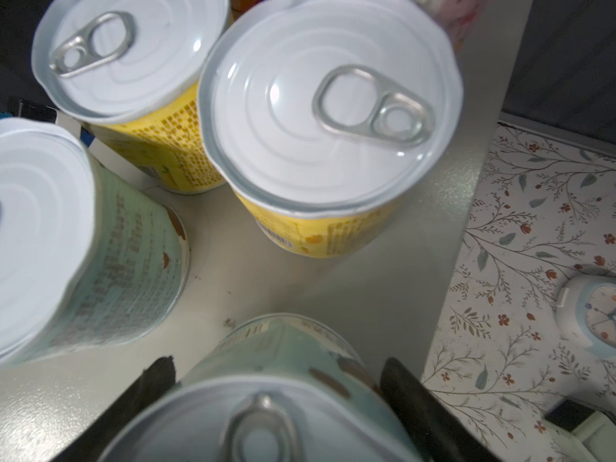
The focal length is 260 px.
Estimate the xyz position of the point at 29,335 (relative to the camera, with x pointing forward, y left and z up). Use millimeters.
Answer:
(62, 75, -26)

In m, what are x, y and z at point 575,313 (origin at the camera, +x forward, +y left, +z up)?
(0.419, -0.375, -0.109)

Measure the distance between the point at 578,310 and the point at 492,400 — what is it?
0.555 feet

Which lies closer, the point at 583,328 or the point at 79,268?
the point at 79,268

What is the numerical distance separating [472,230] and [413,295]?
0.436 m

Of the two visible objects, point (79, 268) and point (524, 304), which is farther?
point (524, 304)

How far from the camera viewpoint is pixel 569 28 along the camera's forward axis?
40.9 cm

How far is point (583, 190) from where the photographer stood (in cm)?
49.8

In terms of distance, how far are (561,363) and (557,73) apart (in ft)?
1.394

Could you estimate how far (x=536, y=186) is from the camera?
0.502m

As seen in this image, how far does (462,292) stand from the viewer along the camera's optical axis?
46.2cm

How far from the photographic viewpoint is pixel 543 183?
1.650ft

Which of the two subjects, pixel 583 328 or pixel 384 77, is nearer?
pixel 384 77

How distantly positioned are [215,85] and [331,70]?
0.036 meters

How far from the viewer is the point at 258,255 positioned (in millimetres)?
127

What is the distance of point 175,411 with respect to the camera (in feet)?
0.193

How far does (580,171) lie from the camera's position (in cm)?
50.6

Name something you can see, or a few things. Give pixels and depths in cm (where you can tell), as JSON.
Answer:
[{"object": "teal can", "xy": [261, 424]}, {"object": "counter", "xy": [382, 288], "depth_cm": 12.2}]
